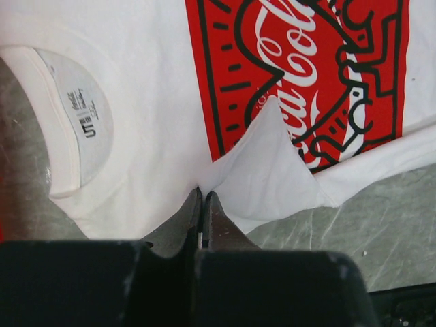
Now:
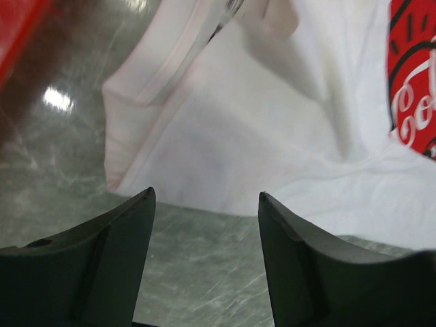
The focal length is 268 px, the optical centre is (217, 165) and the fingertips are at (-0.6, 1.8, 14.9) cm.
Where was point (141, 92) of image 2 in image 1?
[71, 184]
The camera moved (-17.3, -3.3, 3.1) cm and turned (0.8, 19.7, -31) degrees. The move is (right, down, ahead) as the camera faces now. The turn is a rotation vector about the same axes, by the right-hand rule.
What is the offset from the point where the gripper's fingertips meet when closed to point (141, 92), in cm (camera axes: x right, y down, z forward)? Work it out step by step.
Match in image 1: (71, 184)
Lens distortion: small
With the camera's turn undone = (71, 184) rotated by (-0.8, -19.7, 31) degrees = (-63, 62)
Shift in x = -63 - 141 = -204 px
Pixels from centre = -63 - 217 = -280 px
Depth = (focal length · move right - pixels from centre · move ahead) / shift = (268 · (-17.3) - (-280) · 3.1) / (-204) = (-4636.4 - (-868)) / (-204) = -3768.4 / (-204) = 18.5 cm
Right of the camera = (x - centre x) · depth / focal length = (141 - 217) · 18.5 / 268 = -5.2 cm
Down from the camera = (y - centre y) · depth / focal length = (92 - 165) · 18.5 / 268 = -5.0 cm
From the fingertips = (right, down, depth) - fingertips = (-5.2, -5.0, 18.5) - (-0.6, 1.8, 14.9) = (-4.6, -6.8, 3.6) cm
If I closed now, would that point be between the fingertips? no
